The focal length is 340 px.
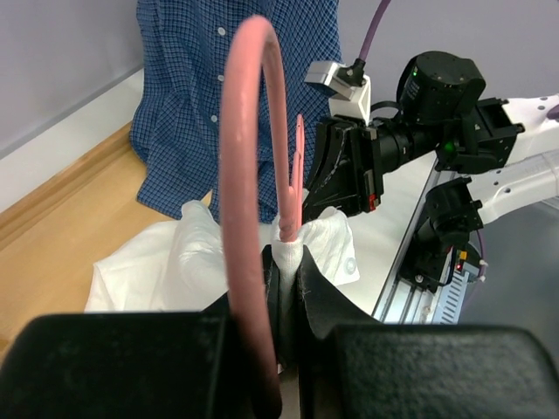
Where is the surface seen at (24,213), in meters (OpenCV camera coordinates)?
(-0.405, 0.005, 0.527)

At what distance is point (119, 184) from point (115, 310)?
0.861ft

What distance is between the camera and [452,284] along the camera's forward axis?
59.8 centimetres

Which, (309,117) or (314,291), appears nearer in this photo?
(314,291)

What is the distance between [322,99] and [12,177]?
1.849 ft

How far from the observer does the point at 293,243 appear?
11.9 cm

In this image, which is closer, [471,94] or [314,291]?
[314,291]

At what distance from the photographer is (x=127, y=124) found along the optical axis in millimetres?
641

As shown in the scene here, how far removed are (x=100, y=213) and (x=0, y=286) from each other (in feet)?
0.555

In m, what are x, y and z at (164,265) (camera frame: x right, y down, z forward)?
(-0.168, 0.079, 0.480)

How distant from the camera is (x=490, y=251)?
649mm

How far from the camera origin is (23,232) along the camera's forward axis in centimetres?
53.9

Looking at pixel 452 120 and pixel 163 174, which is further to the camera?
pixel 163 174

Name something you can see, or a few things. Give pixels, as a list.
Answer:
- thin pink wire hanger [240,175]

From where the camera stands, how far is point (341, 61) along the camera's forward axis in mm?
407

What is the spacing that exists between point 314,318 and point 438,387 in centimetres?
4.6

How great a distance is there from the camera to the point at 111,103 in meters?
0.737

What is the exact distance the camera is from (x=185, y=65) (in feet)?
1.952
